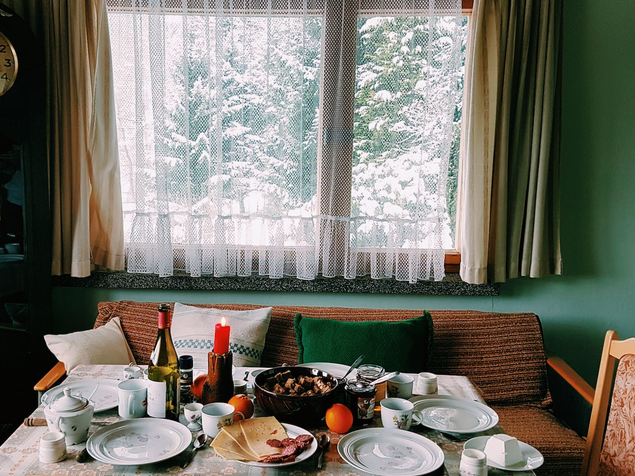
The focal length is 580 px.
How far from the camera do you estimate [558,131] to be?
274cm

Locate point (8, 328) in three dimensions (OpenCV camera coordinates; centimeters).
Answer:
(-138, 40, 256)

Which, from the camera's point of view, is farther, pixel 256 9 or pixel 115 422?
pixel 256 9

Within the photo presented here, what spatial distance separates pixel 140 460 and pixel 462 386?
43.4 inches

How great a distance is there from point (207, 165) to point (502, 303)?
1595 millimetres

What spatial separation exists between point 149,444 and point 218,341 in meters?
0.34

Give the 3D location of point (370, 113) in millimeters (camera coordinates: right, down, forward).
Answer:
(246, -585, 2727)

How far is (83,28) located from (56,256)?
1.09 metres

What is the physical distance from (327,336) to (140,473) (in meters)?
1.26

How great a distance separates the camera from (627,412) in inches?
69.5

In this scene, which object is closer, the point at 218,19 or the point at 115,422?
the point at 115,422

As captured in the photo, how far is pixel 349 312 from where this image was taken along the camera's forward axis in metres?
2.75

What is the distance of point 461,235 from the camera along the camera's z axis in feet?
9.28

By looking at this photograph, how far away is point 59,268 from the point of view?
2.77 metres

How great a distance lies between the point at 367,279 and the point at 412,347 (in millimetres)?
469

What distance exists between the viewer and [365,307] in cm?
292

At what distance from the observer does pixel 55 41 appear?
2644mm

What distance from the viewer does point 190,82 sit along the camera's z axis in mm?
2678

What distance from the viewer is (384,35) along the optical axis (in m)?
2.68

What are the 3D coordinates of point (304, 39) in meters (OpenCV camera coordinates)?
(-0.06, -0.92, 2.67)
